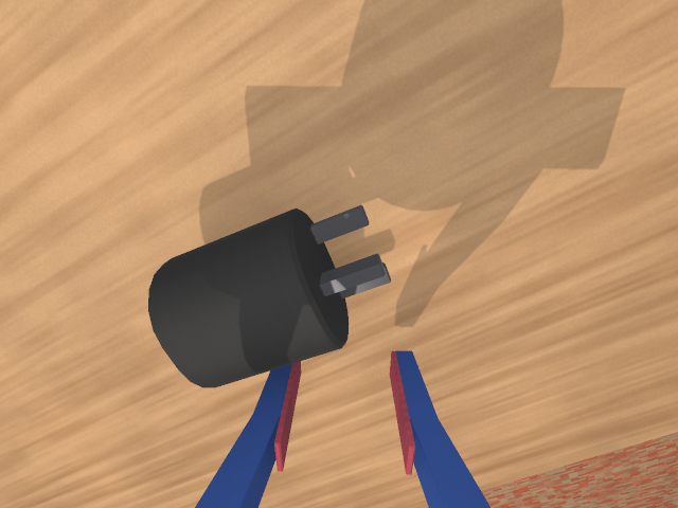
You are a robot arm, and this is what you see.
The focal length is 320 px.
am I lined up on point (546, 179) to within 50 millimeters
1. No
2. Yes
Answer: 1
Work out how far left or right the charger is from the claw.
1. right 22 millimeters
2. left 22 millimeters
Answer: 2
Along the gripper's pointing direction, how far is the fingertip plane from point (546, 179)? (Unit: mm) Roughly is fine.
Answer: 18 millimeters
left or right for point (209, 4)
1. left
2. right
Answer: 1
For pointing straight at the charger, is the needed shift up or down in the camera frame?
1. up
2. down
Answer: 1
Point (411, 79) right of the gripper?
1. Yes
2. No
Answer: 1
